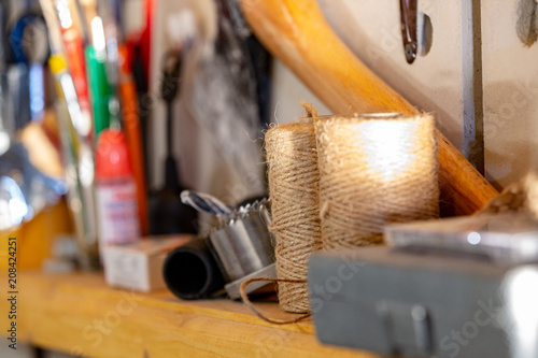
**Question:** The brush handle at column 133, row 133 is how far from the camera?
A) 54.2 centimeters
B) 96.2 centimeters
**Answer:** B

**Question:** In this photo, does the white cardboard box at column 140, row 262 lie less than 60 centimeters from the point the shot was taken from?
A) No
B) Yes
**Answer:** A

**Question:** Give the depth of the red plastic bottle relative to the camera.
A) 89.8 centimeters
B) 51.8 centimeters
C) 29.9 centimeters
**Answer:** A

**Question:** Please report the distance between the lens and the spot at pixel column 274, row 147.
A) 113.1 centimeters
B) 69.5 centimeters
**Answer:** B

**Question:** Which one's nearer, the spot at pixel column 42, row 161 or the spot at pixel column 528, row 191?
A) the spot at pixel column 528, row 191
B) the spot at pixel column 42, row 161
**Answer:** A

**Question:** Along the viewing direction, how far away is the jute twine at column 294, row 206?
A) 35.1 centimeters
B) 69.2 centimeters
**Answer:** B

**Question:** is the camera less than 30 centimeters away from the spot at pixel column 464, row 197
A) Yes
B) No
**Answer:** B

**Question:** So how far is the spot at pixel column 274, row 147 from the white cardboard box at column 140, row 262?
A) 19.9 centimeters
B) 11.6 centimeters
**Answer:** A

